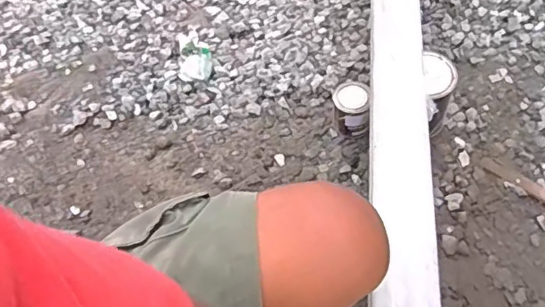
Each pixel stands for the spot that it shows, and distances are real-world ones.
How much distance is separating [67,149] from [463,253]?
71.2 centimetres

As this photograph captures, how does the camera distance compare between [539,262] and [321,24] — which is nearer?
[539,262]

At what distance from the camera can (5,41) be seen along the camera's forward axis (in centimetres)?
116.7

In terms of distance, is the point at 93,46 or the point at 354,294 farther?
the point at 93,46

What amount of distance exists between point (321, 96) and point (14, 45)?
25.63 inches

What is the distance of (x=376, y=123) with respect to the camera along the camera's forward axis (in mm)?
715

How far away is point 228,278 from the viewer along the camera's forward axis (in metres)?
0.41

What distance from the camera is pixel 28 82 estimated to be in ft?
3.65

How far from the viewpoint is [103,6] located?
1.25m

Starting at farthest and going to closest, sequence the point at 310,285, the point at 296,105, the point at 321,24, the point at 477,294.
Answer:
1. the point at 321,24
2. the point at 296,105
3. the point at 477,294
4. the point at 310,285

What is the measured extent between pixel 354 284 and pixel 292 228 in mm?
65

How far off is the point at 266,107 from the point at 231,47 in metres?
0.21

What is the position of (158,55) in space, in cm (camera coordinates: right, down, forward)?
(-24.1, -21.1, 116.1)

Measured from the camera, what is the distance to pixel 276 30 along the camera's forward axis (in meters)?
1.19

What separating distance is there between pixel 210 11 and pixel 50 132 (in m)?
0.46

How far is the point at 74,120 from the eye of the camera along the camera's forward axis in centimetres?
103.9

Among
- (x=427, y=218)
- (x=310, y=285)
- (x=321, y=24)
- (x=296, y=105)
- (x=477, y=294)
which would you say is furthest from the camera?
(x=321, y=24)

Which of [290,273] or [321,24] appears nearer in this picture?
[290,273]

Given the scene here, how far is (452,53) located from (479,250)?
0.44 m

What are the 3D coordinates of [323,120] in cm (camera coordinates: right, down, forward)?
(10.0, -6.4, 100.6)

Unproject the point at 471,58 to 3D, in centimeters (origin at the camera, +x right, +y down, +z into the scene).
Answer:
(42.1, -20.1, 106.9)

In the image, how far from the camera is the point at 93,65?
1138 mm

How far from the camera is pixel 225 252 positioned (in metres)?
0.42
